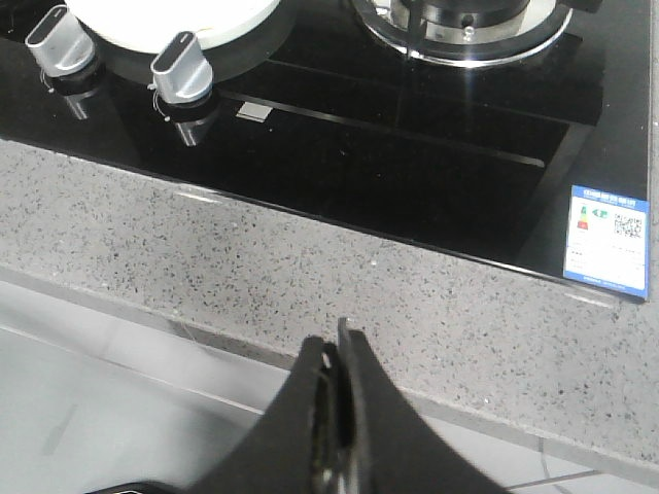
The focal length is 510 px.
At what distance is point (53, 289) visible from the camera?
0.307 m

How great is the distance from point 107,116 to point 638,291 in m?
0.355

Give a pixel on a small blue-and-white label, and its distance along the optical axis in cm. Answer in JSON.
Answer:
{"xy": [607, 240], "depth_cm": 30.1}

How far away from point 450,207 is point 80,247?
229 millimetres

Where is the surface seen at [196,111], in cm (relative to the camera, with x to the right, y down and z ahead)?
(-9.2, -8.7, 35.9)

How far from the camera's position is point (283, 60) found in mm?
382

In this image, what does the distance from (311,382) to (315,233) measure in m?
0.228

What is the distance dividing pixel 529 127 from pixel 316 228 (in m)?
0.162

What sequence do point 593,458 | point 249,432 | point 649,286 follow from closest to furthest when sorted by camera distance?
1. point 249,432
2. point 593,458
3. point 649,286

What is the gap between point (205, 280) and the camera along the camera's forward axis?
301mm

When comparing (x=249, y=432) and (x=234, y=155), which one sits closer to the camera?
(x=249, y=432)

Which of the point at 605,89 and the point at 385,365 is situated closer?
the point at 385,365

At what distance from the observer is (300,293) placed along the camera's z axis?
0.296 meters

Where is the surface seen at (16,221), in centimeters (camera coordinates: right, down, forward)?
(-19.5, -0.8, 32.2)

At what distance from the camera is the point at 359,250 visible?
0.309 m

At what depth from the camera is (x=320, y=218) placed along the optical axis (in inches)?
12.52

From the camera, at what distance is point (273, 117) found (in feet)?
1.166

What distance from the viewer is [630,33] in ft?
1.273
